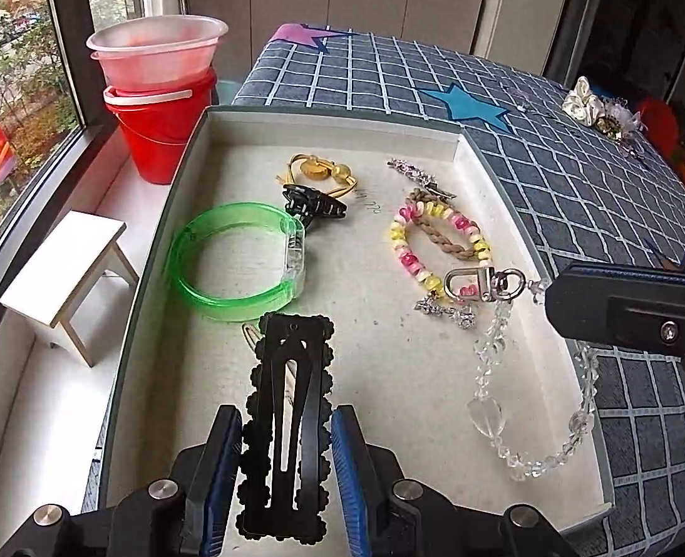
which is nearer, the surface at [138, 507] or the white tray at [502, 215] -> the surface at [138, 507]
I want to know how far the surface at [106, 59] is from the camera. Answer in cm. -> 72.9 centimetres
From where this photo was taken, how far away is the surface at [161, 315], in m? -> 0.171 metres
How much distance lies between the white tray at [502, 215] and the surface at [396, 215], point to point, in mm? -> 72 millimetres
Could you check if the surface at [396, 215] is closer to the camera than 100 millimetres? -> no
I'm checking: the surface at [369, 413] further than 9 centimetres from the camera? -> yes
